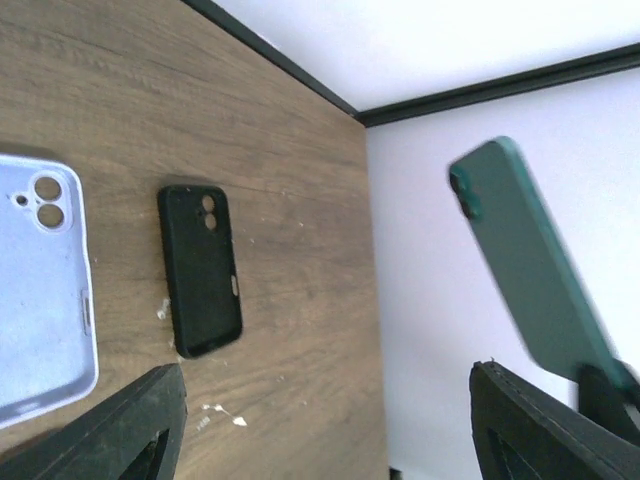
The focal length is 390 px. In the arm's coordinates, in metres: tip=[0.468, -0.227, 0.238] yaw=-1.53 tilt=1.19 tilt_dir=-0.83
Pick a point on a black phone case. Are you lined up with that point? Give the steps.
Black phone case: pixel (198, 250)
Where the gripper would land if it went straight down: left of the image
Error right in the image ≈ 0.168 m
Error up in the image ≈ 0.083 m
Image right, in the arm's axes = (cos(yaw), sin(yaw)) = (cos(-1.53), sin(-1.53)) = (0.041, -0.999)
Image up, in the arm's axes = (-sin(yaw), cos(yaw)) = (0.999, 0.041)
Move = error right × image right + error up × image up = 0.168 × (0.041, -0.999) + 0.083 × (0.999, 0.041) = (0.090, -0.164) m
Target = tip + move = (0.468, -0.227) + (0.090, -0.164) = (0.558, -0.391) m
Distance to move = √(0.090² + (-0.164)²) = 0.187 m
Lined up (within 0.02 m)? 0.187 ≥ 0.02, so no
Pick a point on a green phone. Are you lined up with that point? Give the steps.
Green phone: pixel (492, 182)
Where the gripper would land if it went straight down: left of the image
Error right in the image ≈ 0.139 m
Error up in the image ≈ 0.091 m
Image right, in the arm's axes = (cos(yaw), sin(yaw)) = (cos(-1.53), sin(-1.53)) = (0.041, -0.999)
Image up, in the arm's axes = (-sin(yaw), cos(yaw)) = (0.999, 0.041)
Move = error right × image right + error up × image up = 0.139 × (0.041, -0.999) + 0.091 × (0.999, 0.041) = (0.097, -0.135) m
Target = tip + move = (0.468, -0.227) + (0.097, -0.135) = (0.565, -0.362) m
Distance to move = √(0.097² + (-0.135)²) = 0.166 m
Lined up (within 0.02 m)? 0.166 ≥ 0.02, so no
